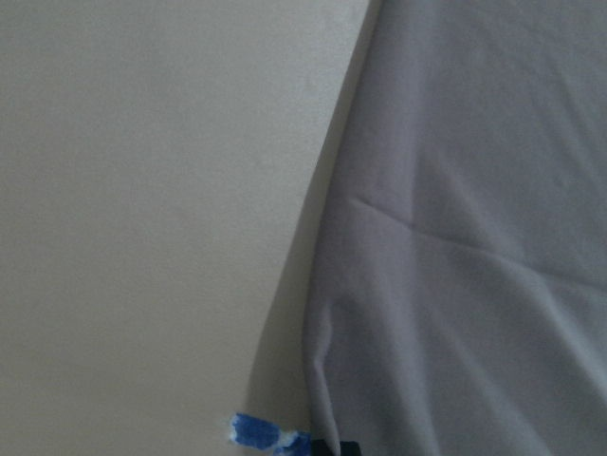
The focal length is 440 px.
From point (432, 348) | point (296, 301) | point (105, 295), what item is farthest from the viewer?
point (432, 348)

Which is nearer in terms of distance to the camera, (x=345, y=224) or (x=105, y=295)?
(x=105, y=295)

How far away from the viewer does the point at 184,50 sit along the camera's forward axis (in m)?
0.162

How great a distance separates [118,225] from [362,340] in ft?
0.334

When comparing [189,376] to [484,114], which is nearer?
[189,376]

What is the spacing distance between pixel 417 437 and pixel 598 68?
0.747ft

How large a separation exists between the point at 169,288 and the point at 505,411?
16.4 centimetres

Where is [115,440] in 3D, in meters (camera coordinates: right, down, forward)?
(-0.062, 0.068, 0.144)

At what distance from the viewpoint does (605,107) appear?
0.252 meters

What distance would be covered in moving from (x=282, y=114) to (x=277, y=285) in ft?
0.220

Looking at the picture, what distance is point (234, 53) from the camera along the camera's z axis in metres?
0.169

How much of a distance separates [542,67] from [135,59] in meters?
0.204

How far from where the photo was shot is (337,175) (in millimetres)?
182

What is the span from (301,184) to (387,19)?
88 mm

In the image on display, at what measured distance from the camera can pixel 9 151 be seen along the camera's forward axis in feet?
0.454

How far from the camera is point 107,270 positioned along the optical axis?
147 mm

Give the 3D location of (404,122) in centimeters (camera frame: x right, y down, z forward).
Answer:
(4.5, -4.8, 19.7)

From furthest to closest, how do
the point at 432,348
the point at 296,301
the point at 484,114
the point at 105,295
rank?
the point at 484,114 → the point at 432,348 → the point at 296,301 → the point at 105,295

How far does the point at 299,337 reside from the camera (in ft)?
0.560

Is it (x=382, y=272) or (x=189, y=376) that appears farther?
(x=382, y=272)

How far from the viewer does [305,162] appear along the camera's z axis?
177 mm

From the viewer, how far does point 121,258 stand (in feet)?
0.488

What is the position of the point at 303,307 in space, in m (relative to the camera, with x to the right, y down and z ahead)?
(0.000, 0.030, 0.172)
